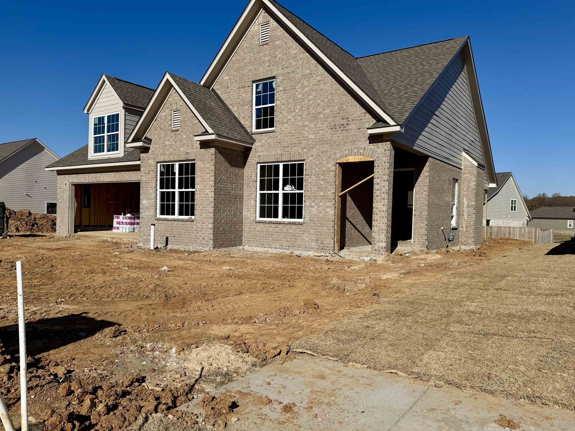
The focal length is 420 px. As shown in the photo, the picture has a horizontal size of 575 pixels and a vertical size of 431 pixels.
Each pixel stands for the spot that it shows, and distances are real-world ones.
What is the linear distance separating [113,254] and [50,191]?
80.7 ft

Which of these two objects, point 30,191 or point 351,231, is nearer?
point 351,231

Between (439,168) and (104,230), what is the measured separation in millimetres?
20083

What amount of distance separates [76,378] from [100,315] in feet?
8.74

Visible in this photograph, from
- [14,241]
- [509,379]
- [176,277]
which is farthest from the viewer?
[14,241]

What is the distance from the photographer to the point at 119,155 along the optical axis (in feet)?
69.0

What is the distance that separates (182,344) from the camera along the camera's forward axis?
220 inches

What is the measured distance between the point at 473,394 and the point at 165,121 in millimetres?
14979

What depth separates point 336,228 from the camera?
1440 cm

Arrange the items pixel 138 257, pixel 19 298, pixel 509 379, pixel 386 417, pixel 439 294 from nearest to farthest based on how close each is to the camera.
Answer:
pixel 19 298 → pixel 386 417 → pixel 509 379 → pixel 439 294 → pixel 138 257

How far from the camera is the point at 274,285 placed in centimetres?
966

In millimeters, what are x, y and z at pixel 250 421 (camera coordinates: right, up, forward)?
(-311, -1736, 3534)

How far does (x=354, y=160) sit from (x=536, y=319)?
8306mm

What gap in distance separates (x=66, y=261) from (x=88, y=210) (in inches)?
604

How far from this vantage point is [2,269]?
37.4 feet

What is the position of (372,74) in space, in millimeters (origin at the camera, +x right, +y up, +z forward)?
(3482, 5728, 17130)

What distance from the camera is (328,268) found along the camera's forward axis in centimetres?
1217

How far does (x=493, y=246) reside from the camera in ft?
68.6

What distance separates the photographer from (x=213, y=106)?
16211 mm

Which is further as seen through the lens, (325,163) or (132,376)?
(325,163)

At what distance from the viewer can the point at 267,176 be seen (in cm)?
1596

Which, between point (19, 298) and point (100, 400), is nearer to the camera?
point (19, 298)

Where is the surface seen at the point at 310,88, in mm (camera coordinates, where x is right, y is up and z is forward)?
(826, 4465, 14787)
